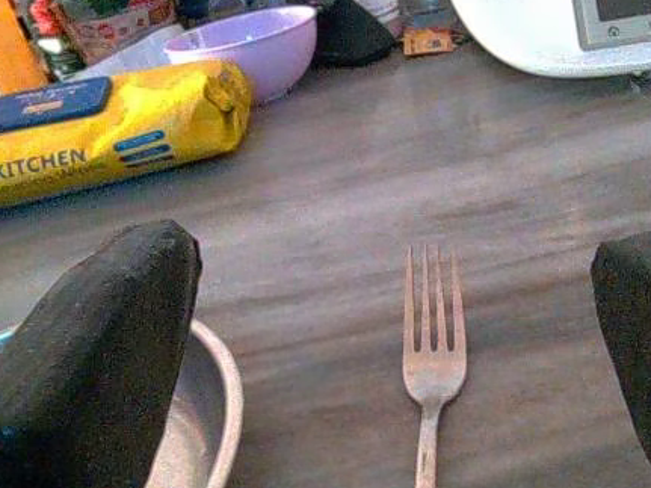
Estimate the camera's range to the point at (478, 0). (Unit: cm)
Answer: It's about 40.5 cm away.
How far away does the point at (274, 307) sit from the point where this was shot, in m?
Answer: Roughly 0.271 m from the viewpoint.
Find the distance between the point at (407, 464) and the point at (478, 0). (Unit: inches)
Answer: Close to 12.9 in.
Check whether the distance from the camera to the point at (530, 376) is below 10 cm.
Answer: No
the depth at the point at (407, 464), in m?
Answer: Close to 0.185 m.
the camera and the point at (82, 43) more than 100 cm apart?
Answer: No
